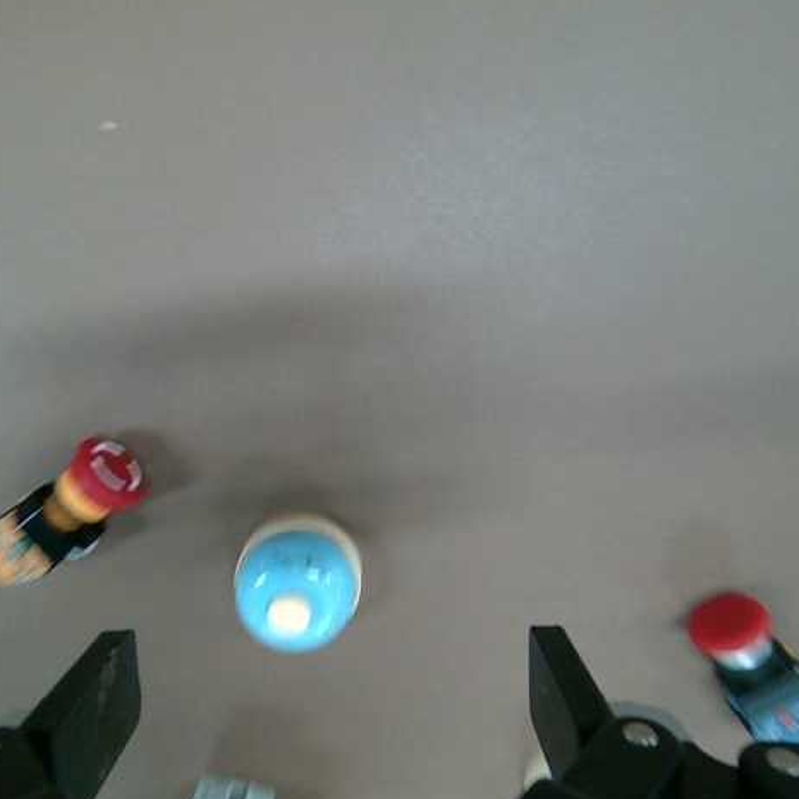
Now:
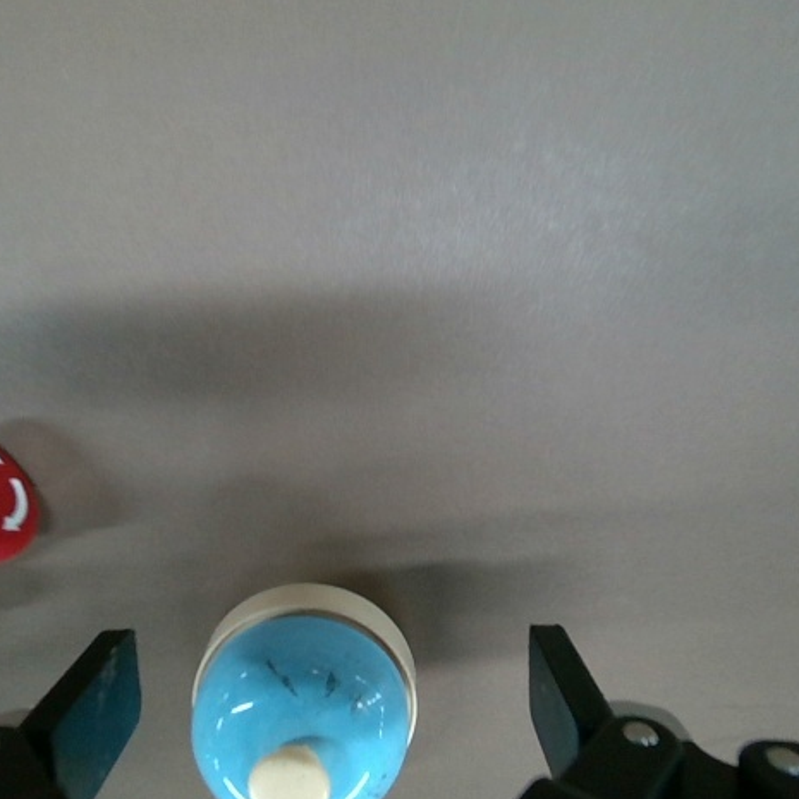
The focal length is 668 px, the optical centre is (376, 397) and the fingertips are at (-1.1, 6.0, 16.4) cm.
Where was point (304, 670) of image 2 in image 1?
[294, 559]
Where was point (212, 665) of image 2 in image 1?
[243, 563]
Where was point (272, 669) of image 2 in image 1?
[276, 560]
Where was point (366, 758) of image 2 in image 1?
[330, 604]
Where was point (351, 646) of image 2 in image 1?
[322, 547]
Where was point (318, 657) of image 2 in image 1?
[302, 552]
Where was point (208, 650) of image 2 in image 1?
[241, 555]
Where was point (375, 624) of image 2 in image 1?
[339, 535]
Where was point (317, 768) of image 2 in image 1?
[302, 607]
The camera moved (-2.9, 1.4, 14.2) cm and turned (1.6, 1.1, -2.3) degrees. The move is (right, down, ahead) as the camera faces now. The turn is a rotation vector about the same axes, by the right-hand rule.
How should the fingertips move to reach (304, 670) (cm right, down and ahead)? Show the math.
In image 1: (294, 559)
Lens distortion: small
Corrected for the turn = (294, 559) rotated by (-1.6, -1.1, 2.3) degrees = (273, 576)
Shift in y = 576 - 670 = -94 px
Pixels from centre = 576 - 397 = 179 px
Depth = (focal length · move down - pixels from centre · move ahead) / shift = (668 · 1.4 - 179 · 14.2) / (-94) = (935.2 - 2541.8) / (-94) = -1606.6 / (-94) = 17.1 cm
Right of the camera = (x - centre x) · depth / focal length = (304 - 376) · 17.1 / 668 = -1.8 cm
Down from the camera = (y - centre y) · depth / focal length = (670 - 397) · 17.1 / 668 = 7.0 cm
From the fingertips = (right, down, depth) - fingertips = (-1.8, 7.0, 17.1) - (-1.1, 6.0, 16.4) = (-0.7, 1.0, 0.7) cm
Between the fingers? maybe
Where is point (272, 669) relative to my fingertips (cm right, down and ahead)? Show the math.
In image 1: (276, 560)
Lens distortion: small
Corrected for the turn = (276, 560) rotated by (-1.6, -1.1, 2.3) degrees = (255, 576)
Shift in y = 576 - 669 = -93 px
Pixels from centre = 576 - 397 = 179 px
Depth = (focal length · move down - pixels from centre · move ahead) / shift = (668 · 1.4 - 179 · 14.2) / (-93) = (935.2 - 2541.8) / (-93) = -1606.6 / (-93) = 17.3 cm
Right of the camera = (x - centre x) · depth / focal length = (272 - 376) · 17.3 / 668 = -2.7 cm
Down from the camera = (y - centre y) · depth / focal length = (669 - 397) · 17.3 / 668 = 7.0 cm
From the fingertips = (right, down, depth) - fingertips = (-2.7, 7.0, 17.3) - (-1.1, 6.0, 16.4) = (-1.6, 1.0, 0.9) cm
Between the fingers? maybe
